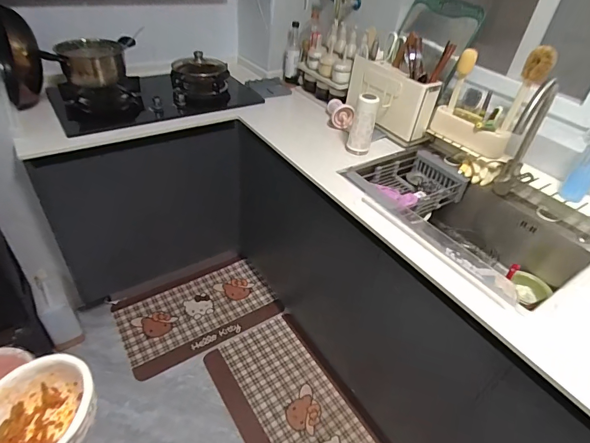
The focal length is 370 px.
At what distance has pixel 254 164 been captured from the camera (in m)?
1.671

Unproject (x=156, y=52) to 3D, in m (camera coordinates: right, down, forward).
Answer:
(-0.645, -0.787, 1.737)

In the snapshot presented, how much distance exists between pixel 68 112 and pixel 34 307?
2.406 feet

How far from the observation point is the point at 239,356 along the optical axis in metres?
1.631

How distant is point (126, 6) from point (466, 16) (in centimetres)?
136.7

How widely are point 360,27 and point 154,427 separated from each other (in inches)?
69.56

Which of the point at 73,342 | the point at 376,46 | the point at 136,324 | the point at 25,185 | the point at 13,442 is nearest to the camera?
the point at 13,442

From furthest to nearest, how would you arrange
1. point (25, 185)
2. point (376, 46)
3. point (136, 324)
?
1. point (136, 324)
2. point (376, 46)
3. point (25, 185)

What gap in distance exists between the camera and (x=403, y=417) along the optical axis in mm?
1388

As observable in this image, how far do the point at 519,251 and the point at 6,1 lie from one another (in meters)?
1.849

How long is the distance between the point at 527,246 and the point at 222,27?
5.392 feet

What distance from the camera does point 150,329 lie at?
5.549ft

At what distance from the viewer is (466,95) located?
1.274 meters

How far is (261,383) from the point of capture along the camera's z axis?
5.074 ft

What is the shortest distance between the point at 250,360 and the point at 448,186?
1078 millimetres

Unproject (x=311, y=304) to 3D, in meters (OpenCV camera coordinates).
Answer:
(0.082, 0.402, 1.806)

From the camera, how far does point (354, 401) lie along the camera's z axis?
152.5 centimetres

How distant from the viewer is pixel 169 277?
194.0 centimetres

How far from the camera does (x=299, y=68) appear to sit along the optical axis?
1705 mm

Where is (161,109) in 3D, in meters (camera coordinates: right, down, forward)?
(-0.520, -0.438, 1.457)

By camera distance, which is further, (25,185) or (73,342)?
(73,342)

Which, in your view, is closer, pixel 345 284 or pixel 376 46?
pixel 376 46

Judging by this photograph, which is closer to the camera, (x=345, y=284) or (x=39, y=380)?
(x=39, y=380)
